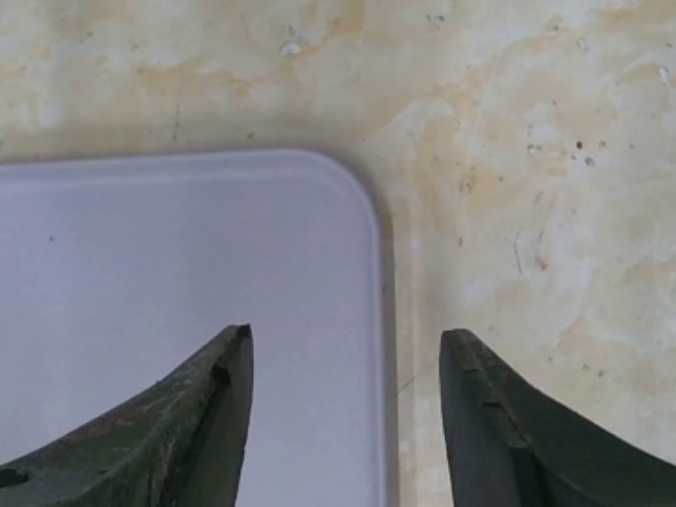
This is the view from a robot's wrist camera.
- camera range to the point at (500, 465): 89 millimeters
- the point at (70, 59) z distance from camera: 307 millimeters
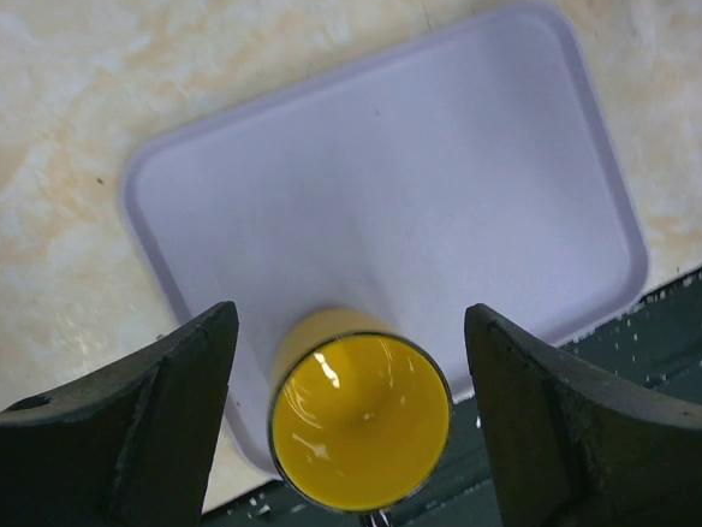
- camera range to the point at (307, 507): 303 millimeters
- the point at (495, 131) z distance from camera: 311 millimeters
